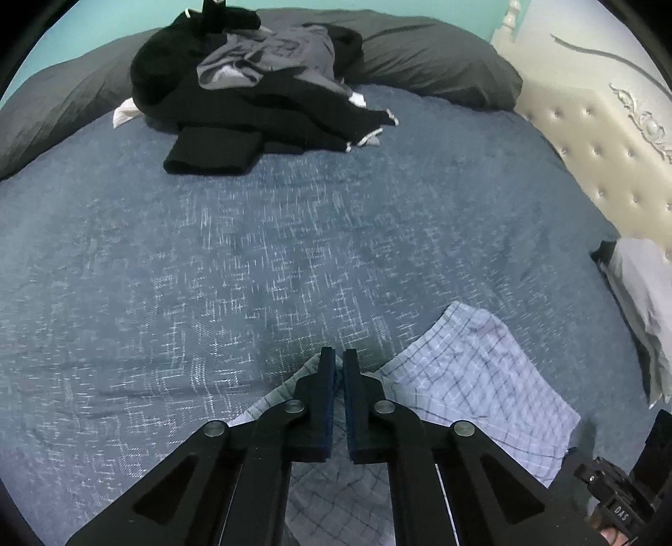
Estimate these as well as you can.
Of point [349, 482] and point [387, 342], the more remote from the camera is point [387, 342].
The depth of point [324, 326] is 19.7 centimetres.
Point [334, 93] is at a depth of 30.7 centimetres.
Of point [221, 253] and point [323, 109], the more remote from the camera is point [323, 109].
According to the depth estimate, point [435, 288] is 23.6 centimetres from the camera.
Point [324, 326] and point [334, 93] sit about 33.3 centimetres from each other.
